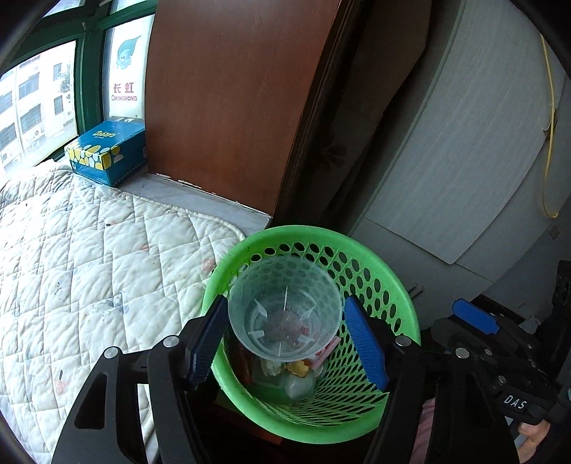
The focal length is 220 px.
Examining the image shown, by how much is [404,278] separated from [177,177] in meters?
0.762

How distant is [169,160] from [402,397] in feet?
1.503

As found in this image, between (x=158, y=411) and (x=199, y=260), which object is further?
(x=199, y=260)

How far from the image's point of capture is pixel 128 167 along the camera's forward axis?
0.361 metres

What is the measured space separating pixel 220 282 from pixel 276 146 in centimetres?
20.3

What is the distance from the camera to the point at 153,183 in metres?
0.381

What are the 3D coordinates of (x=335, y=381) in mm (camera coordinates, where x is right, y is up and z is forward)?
(91, -245, 327)

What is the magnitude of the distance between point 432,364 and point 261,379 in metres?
0.337

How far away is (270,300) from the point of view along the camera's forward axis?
15.2cm

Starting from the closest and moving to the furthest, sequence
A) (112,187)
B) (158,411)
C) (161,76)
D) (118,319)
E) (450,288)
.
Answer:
1. (158,411)
2. (118,319)
3. (161,76)
4. (112,187)
5. (450,288)

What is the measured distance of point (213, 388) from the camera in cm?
31.6

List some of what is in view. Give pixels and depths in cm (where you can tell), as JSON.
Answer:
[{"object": "blue tissue box", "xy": [107, 154], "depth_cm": 28.9}, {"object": "quilted white mattress", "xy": [89, 268]}, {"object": "clear plastic cup", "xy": [286, 311]}, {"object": "green perforated basket", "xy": [321, 236], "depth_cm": 30.9}, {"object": "brown wooden panel", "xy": [232, 89], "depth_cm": 24.8}]

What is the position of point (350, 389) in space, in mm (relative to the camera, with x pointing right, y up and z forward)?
(101, -224, 270)

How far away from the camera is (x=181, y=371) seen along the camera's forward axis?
0.200ft

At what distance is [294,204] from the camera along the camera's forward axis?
76.0 centimetres

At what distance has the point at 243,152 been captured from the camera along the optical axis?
317mm

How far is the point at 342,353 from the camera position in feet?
1.201

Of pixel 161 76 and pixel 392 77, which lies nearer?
pixel 161 76
